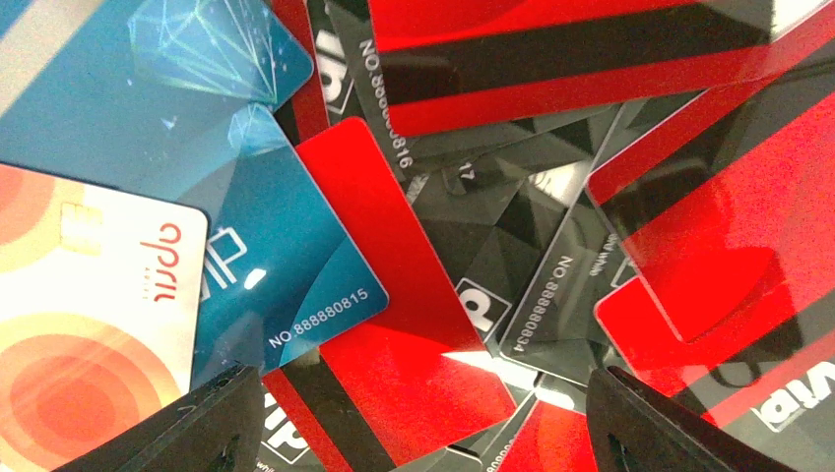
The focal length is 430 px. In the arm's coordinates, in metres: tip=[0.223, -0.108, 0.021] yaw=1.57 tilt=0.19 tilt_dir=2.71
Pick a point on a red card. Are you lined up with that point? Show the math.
Red card: pixel (384, 400)
Going straight down, the gripper lands at: (423, 360)
Error right in the picture ≈ -0.010 m
Error up in the picture ≈ -0.012 m
Picture right, in the arm's axes = (cos(yaw), sin(yaw)) = (cos(1.57), sin(1.57)) = (0.001, 1.000)
Picture up, in the arm's axes = (-sin(yaw), cos(yaw)) = (-1.000, 0.001)
Move = error right × picture right + error up × picture up = -0.010 × (0.001, 1.000) + (-0.012) × (-1.000, 0.001) = (0.012, -0.010) m
Target = tip + move = (0.223, -0.108) + (0.012, -0.010) = (0.235, -0.118) m
Distance to move = √(0.012² + (-0.010)²) = 0.016 m
Lined up (within 0.02 m)? 0.016 < 0.02, so yes
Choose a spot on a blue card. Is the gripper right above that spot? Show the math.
Blue card: pixel (134, 117)
Going straight down, the gripper lands at: (423, 360)
Error right in the picture ≈ -0.059 m
Error up in the picture ≈ 0.059 m
Picture right, in the arm's axes = (cos(yaw), sin(yaw)) = (cos(1.57), sin(1.57)) = (0.001, 1.000)
Picture up, in the arm's axes = (-sin(yaw), cos(yaw)) = (-1.000, 0.001)
Move = error right × picture right + error up × picture up = -0.059 × (0.001, 1.000) + 0.059 × (-1.000, 0.001) = (-0.059, -0.059) m
Target = tip + move = (0.223, -0.108) + (-0.059, -0.059) = (0.164, -0.167) m
Distance to move = √((-0.059)² + (-0.059)²) = 0.083 m
Lined up (within 0.02 m)? 0.083 ≥ 0.02, so no
